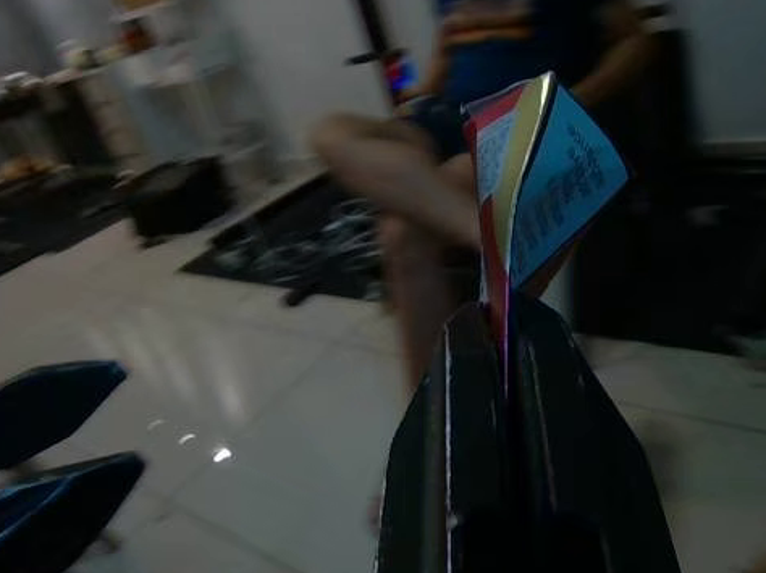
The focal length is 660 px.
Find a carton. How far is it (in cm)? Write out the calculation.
Position in the image: (535, 191)
Edges: (479, 211), (611, 199)
Span in pixels = √((611 − 479)² + (211 − 199)²) = 133 px
Physical span ≈ 2.5 cm
Depth = focal length × physical span / span in pixels = 660 × 2.5 / 133 = 12.4 cm
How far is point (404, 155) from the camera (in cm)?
106.7
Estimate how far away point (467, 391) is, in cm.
7.9
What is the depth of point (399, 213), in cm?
106.7
